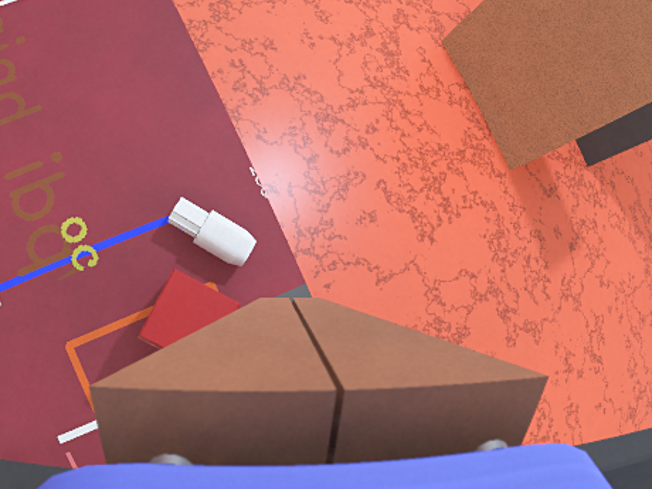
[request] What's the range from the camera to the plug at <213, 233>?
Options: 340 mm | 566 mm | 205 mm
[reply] 205 mm
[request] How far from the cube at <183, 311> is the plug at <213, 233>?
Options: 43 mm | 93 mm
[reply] 43 mm
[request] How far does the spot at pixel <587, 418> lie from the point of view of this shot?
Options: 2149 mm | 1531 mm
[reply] 1531 mm
